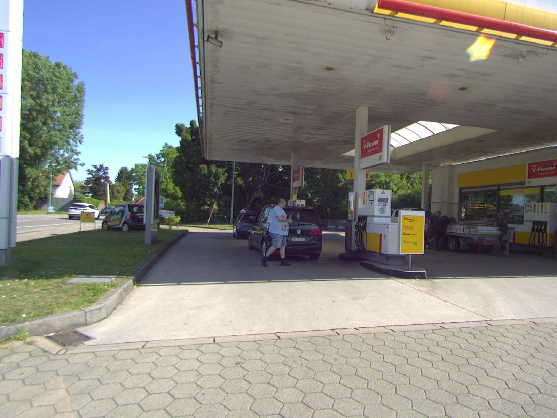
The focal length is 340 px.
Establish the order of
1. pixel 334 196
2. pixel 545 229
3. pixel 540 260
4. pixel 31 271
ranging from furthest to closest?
pixel 334 196, pixel 545 229, pixel 540 260, pixel 31 271

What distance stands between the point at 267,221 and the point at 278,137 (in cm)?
836

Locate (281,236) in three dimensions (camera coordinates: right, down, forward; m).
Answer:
(0.07, 0.71, 9.30)

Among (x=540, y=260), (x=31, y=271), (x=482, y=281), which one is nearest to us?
(x=31, y=271)

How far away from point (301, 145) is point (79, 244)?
11.2m

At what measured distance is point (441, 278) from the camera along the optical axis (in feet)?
25.0

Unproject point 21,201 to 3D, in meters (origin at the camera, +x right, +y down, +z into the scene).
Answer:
(-43.54, -1.26, 59.73)

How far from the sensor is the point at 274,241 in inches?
357

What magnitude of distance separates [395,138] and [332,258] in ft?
40.2

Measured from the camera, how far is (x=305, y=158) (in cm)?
2240

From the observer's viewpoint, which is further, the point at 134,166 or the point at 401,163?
the point at 134,166

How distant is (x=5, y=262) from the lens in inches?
278

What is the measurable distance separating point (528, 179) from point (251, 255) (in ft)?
40.8

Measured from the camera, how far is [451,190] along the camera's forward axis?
68.4ft

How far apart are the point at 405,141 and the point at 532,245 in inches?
322

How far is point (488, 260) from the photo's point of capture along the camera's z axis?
10775 millimetres

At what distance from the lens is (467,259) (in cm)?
1085

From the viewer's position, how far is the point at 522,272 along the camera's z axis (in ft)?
28.2

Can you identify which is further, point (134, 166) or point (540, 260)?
point (134, 166)

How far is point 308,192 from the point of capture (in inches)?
1440

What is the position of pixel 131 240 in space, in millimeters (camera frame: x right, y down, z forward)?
(-5314, 1082, 12597)

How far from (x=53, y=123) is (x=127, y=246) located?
67293 millimetres

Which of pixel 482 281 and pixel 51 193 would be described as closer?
pixel 482 281
